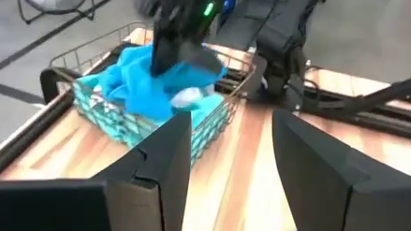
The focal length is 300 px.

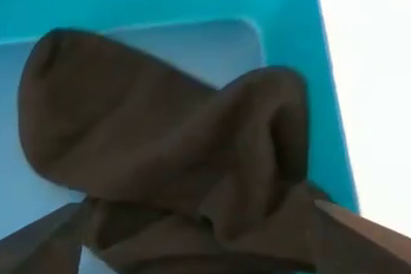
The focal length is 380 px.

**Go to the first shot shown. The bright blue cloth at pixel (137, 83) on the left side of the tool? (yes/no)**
Yes.

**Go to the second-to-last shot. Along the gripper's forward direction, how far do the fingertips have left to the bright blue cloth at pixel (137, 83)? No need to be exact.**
336 millimeters from the fingertips.

